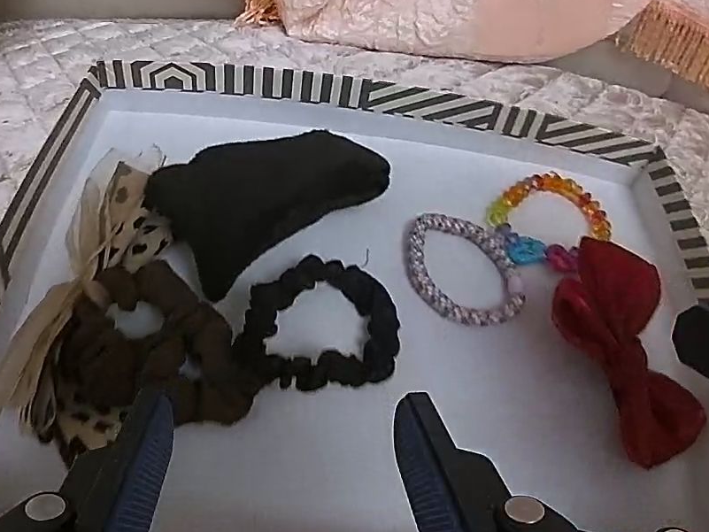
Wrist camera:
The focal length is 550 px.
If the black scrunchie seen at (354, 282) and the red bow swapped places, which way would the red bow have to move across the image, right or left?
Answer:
left
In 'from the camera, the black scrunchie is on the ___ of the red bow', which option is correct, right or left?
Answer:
left
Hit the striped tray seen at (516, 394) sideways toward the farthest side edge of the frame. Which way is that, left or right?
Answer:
left
